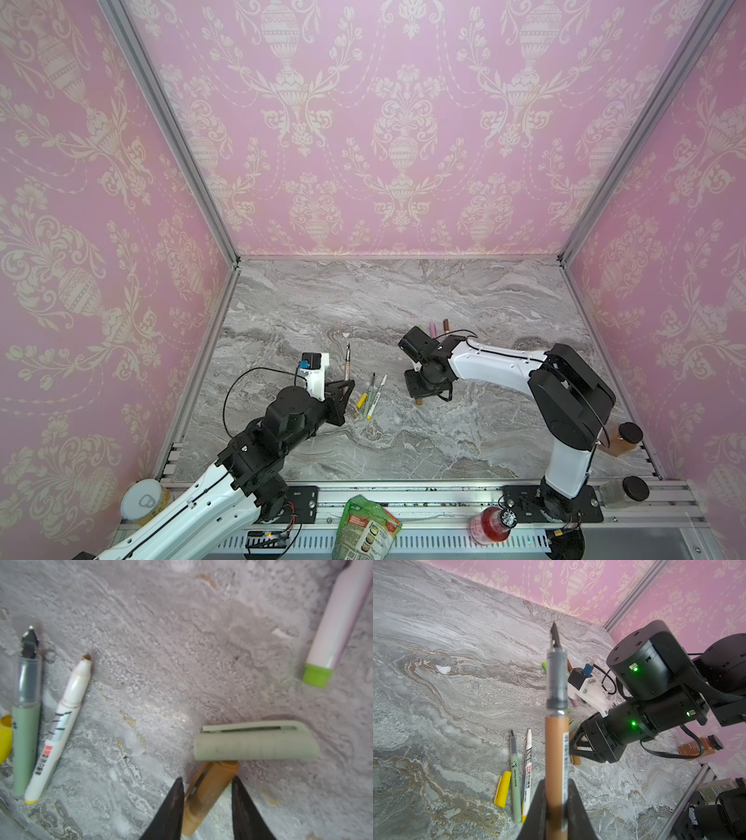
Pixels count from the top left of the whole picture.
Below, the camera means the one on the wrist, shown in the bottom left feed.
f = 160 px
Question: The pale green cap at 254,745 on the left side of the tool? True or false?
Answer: false

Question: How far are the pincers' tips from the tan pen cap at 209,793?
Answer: 10 mm

